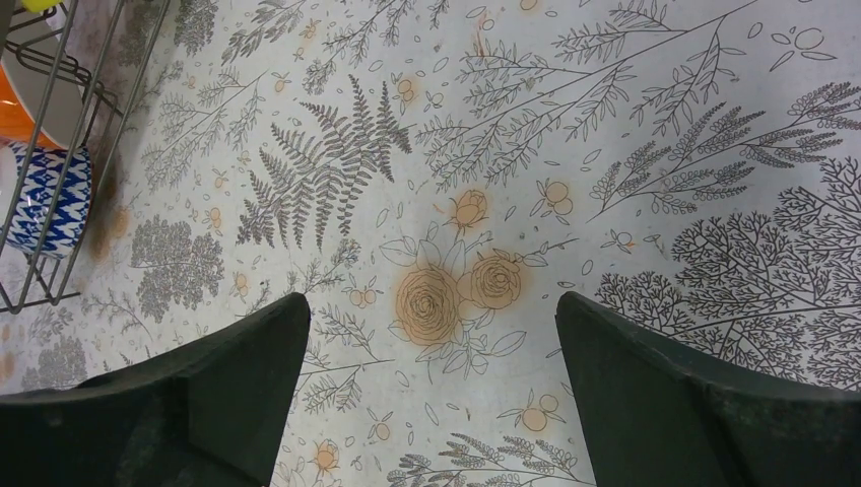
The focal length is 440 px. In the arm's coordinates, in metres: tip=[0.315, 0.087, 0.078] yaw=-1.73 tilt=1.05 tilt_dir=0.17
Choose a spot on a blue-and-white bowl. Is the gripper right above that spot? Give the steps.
Blue-and-white bowl: pixel (30, 203)
Where the gripper would land: (510, 297)
Offset right in the picture ≈ -0.380 m
Offset up in the picture ≈ 0.074 m
Picture right, in the arm's axes = (cos(yaw), sin(yaw)) = (cos(-1.73), sin(-1.73)) = (-0.159, -0.987)
Picture up, in the arm's axes = (-sin(yaw), cos(yaw)) = (0.987, -0.159)
Move = offset right · picture right + offset up · picture up = -0.380 · (-0.159, -0.987) + 0.074 · (0.987, -0.159) = (0.133, 0.363) m
Target = tip + move = (0.315, 0.087) + (0.133, 0.363) = (0.448, 0.450) m
Distance to move = √(0.133² + 0.363²) = 0.387 m
Lined up (within 0.02 m)? 0.387 ≥ 0.02, so no
